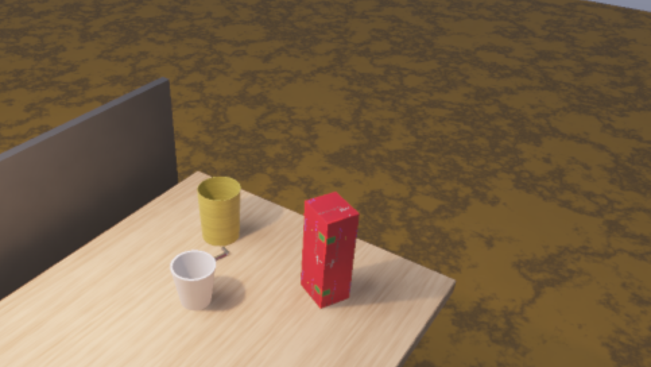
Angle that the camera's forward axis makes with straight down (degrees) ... 57
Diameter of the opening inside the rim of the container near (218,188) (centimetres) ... 7.8
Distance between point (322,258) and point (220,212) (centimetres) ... 23.5
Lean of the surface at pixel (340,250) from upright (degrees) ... 0
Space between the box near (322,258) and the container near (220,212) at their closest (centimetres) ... 16.4
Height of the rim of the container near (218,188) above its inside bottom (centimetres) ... 10.7
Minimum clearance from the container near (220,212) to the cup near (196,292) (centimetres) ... 10.6
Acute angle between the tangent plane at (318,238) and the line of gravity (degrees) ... 0
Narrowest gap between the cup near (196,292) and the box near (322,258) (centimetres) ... 14.8
